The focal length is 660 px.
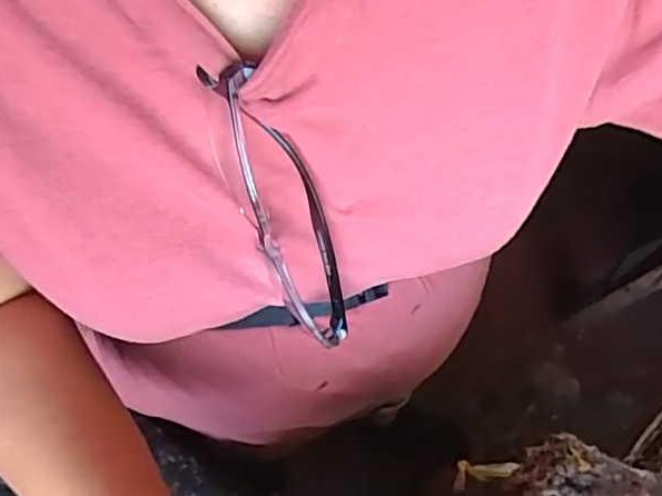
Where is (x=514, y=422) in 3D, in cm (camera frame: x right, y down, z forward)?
(36.6, 34.8, 133.3)

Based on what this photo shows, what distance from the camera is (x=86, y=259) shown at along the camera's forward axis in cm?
25.0

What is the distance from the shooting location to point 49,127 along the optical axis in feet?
0.73

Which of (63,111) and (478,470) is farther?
(478,470)

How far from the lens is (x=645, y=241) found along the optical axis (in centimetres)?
111.8

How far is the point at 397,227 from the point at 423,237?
1.3 cm

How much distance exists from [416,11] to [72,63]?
0.367 feet

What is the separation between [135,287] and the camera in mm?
261

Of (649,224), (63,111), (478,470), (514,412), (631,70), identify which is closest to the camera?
(63,111)

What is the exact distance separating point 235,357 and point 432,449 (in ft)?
3.16

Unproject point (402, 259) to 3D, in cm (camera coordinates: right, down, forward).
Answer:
(3.1, 0.5, 29.0)

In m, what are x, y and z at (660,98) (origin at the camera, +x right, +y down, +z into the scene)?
(0.130, -0.059, 0.266)

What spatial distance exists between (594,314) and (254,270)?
1.24 meters

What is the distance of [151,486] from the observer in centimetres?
29.9

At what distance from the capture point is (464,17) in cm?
22.0

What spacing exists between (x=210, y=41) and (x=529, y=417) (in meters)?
1.27

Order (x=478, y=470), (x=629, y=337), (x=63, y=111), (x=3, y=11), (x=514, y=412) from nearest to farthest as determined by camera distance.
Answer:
(x=3, y=11)
(x=63, y=111)
(x=478, y=470)
(x=514, y=412)
(x=629, y=337)

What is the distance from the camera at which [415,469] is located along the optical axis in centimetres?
121.2

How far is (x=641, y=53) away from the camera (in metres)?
0.25

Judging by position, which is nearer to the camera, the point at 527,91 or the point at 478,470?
the point at 527,91

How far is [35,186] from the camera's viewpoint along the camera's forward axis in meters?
0.23

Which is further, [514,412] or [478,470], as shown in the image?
[514,412]

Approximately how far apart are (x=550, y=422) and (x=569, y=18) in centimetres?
129.7
